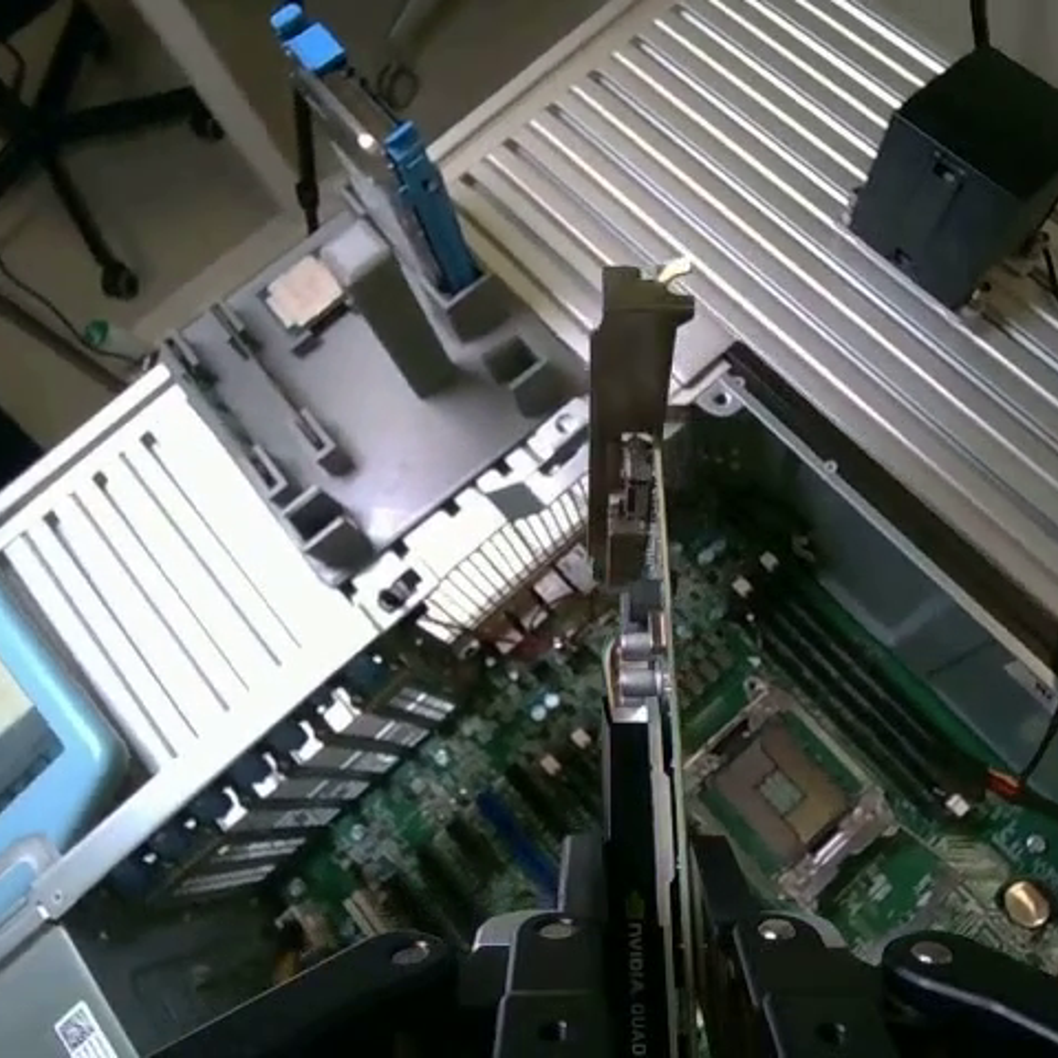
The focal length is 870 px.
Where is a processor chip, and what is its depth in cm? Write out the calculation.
Pixel: (772, 783)
Endpoints: (741, 750), (822, 834)
Apparent span = sqrt((822 - 741)^2 + (834 - 750)^2) = 117 px
Real span ≈ 5.6 cm
Depth = focal length * real span / apparent span = 870 * 5.6 / 117 = 41.6 cm
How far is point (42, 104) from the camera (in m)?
1.705
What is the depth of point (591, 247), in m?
0.572
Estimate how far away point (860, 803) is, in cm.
43.0
